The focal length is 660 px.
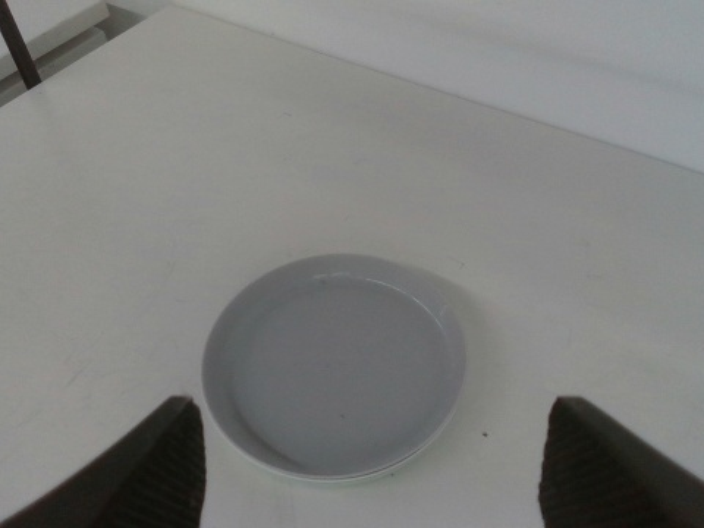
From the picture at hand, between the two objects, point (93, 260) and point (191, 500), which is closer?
point (191, 500)

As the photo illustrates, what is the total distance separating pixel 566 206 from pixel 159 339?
35.4 cm

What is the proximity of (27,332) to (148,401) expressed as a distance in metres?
0.13

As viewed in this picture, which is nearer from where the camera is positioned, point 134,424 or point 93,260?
point 134,424

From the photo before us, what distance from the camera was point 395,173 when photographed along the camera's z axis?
0.61 metres

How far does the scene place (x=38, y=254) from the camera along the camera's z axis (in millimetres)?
572

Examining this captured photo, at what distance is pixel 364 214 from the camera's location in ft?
1.90

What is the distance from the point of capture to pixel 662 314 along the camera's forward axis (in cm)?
49.1

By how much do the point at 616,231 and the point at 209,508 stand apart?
381 millimetres

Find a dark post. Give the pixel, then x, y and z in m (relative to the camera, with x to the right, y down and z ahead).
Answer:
(11, 43), at (-0.379, -0.245, 0.730)

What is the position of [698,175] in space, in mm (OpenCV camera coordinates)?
(303, -77, 593)

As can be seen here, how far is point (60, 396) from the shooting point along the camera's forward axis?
1.544ft

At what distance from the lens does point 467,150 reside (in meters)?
0.63

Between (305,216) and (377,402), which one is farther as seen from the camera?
(305,216)

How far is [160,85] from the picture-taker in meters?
0.74

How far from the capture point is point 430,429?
1.408 ft

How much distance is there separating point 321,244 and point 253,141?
16.4 centimetres

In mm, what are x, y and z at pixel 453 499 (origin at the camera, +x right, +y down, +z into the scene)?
(62, 143, 406)
